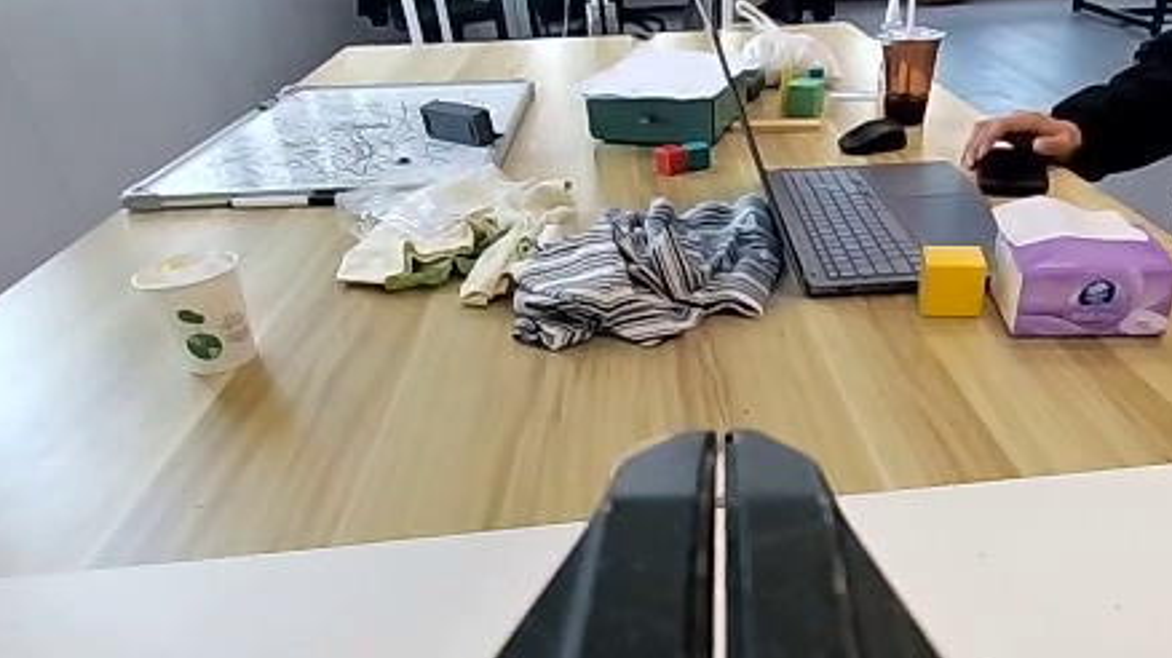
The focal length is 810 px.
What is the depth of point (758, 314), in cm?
56.4
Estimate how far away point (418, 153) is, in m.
0.826
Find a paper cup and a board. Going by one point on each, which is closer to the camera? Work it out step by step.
Paper cup: pixel (196, 287), depth: about 49.8 cm
Board: pixel (314, 140), depth: about 86.0 cm
Comparison: 49.8 < 86.0
Closer to the camera: paper cup
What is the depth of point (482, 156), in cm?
81.6
